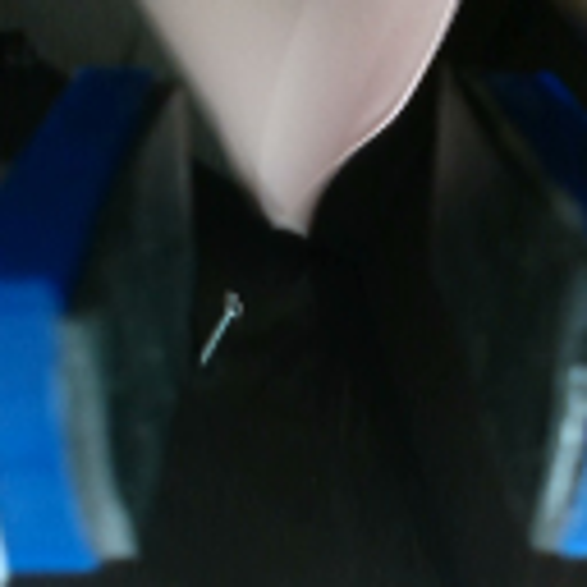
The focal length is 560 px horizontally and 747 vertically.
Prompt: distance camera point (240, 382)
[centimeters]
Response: About 21.2 cm

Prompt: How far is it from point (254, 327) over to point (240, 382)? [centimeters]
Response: About 2.4 cm

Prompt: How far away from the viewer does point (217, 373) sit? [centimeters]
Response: About 20.8 cm

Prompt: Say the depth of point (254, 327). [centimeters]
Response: About 23.1 cm

